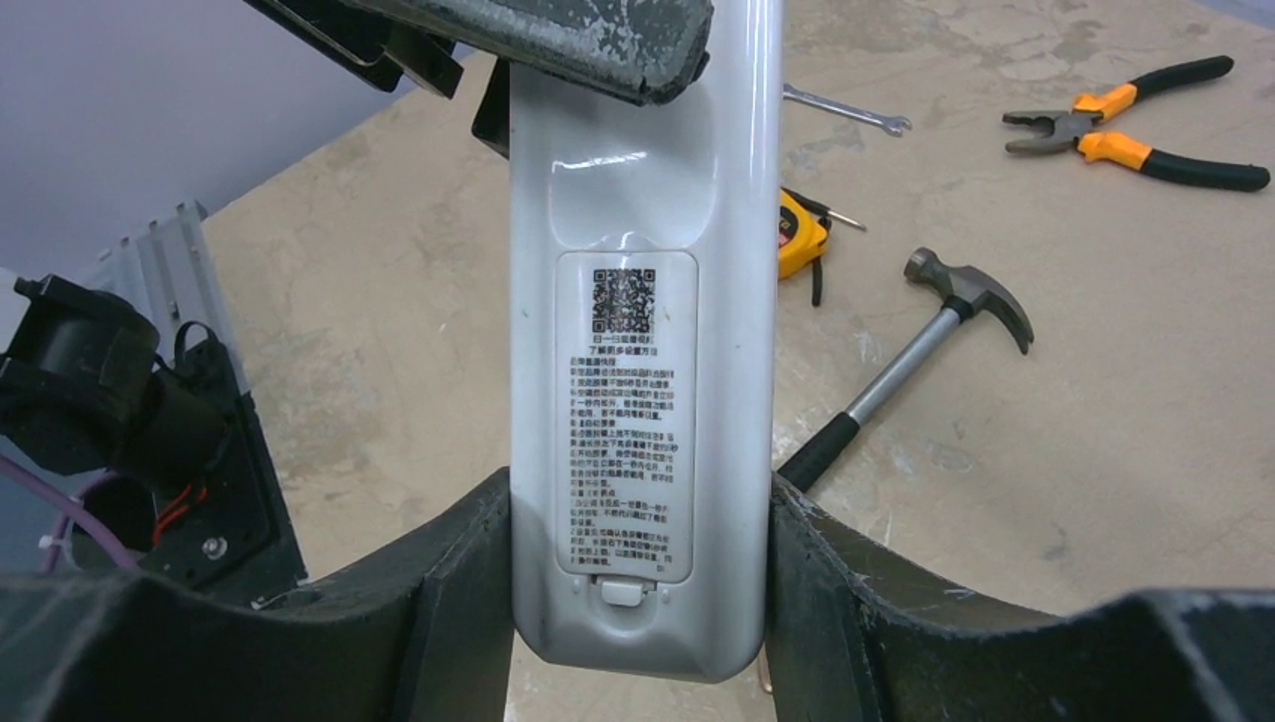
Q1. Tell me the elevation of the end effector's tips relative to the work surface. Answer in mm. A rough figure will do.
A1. 201

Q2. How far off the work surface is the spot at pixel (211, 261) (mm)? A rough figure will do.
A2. 0

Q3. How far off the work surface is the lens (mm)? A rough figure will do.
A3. 338

